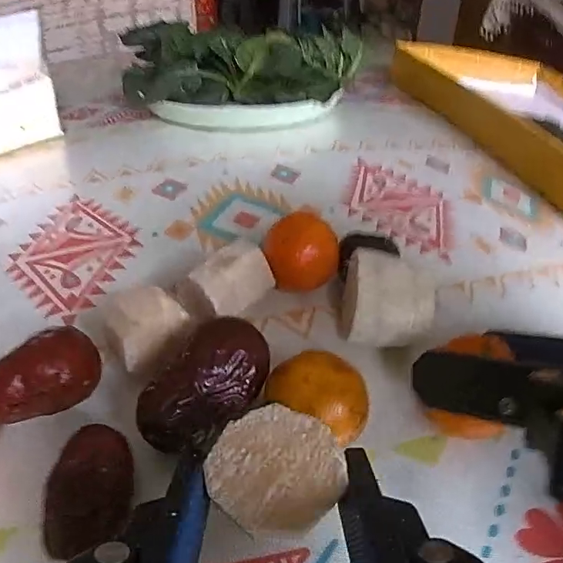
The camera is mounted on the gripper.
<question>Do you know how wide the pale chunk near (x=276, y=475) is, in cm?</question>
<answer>3.1 cm</answer>
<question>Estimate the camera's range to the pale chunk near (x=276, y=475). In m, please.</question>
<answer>0.105 m</answer>
